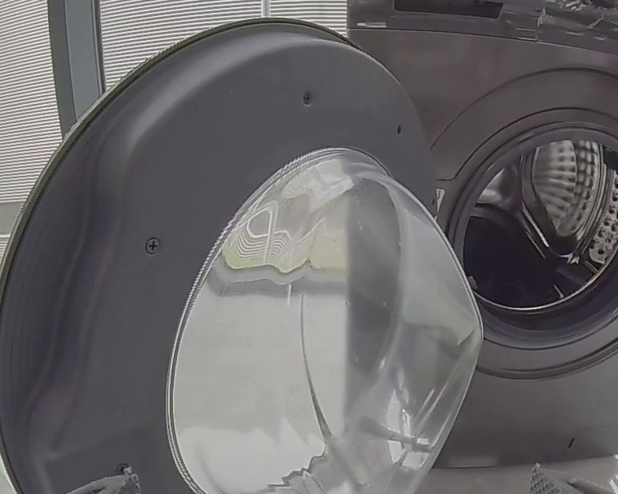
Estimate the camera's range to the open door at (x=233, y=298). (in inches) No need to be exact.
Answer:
9
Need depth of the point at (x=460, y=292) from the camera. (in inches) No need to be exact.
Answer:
14
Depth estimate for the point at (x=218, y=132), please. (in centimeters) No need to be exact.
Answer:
20
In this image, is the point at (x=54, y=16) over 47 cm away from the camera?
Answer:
yes
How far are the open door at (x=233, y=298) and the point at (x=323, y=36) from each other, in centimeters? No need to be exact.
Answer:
18
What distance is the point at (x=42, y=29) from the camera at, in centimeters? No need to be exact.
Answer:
109
